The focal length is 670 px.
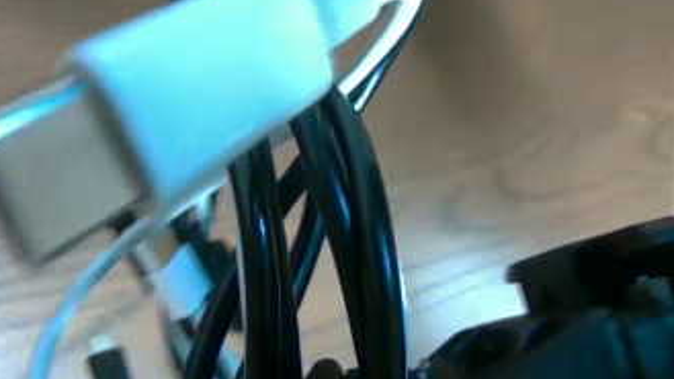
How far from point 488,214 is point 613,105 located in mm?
243

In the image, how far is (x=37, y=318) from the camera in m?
0.323

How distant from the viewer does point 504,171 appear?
1.877 feet

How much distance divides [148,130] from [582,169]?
0.649 m

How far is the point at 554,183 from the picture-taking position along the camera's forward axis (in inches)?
24.86

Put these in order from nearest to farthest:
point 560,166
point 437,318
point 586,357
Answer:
point 586,357
point 437,318
point 560,166

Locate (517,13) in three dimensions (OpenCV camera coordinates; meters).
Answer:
(0.153, -0.149, 0.549)

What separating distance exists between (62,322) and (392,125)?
0.800 ft

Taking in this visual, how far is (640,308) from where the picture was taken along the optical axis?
0.140 m

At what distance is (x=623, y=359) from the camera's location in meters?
0.129

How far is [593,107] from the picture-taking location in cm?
66.5

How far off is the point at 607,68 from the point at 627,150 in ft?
0.380

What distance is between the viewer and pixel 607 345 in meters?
0.130

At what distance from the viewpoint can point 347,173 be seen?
3.71 inches

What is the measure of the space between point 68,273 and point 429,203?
26.8 cm

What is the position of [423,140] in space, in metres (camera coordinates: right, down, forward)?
(0.065, -0.037, 0.490)

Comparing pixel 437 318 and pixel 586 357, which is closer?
pixel 586 357

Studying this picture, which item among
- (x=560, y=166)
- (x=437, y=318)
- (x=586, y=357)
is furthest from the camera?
(x=560, y=166)

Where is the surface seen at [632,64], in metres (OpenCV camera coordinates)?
(0.331, -0.140, 0.716)

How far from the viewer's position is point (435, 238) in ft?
1.706

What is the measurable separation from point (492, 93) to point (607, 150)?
0.232 metres
